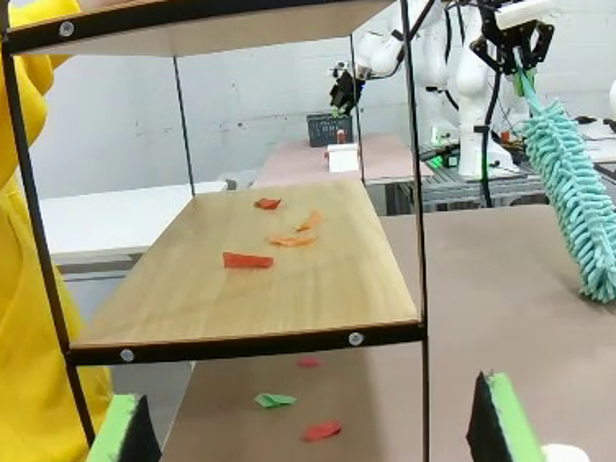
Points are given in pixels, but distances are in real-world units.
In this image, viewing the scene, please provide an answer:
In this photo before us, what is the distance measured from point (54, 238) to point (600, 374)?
1093 mm

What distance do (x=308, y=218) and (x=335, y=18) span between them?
9.60 inches

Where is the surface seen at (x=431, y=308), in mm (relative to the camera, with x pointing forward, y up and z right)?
(705, -94, 150)

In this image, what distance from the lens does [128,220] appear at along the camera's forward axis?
1.292m

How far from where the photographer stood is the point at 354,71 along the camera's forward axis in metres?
2.029

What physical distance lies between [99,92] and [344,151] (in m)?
1.450

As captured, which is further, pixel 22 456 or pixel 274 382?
pixel 274 382

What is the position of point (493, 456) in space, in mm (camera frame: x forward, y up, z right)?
(113, -46, 39)

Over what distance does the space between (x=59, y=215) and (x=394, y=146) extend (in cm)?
140.7

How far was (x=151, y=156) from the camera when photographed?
357.6cm

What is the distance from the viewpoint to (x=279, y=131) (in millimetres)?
3587

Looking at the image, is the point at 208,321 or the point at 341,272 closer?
the point at 208,321

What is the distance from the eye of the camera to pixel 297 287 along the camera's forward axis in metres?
0.376

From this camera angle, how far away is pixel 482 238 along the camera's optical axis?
0.937 meters

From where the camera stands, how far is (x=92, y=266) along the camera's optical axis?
1138 mm

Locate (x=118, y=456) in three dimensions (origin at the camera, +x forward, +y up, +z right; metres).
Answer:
(0.115, -0.048, -0.039)

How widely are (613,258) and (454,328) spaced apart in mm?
214

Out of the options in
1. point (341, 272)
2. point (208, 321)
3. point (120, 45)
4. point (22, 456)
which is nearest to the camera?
point (120, 45)

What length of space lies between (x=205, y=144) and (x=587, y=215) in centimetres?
310.6

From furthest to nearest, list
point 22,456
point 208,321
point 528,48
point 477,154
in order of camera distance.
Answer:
1. point 477,154
2. point 528,48
3. point 22,456
4. point 208,321

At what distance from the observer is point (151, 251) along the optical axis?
1.569ft

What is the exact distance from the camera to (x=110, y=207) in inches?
57.61

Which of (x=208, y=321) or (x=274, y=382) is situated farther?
(x=274, y=382)
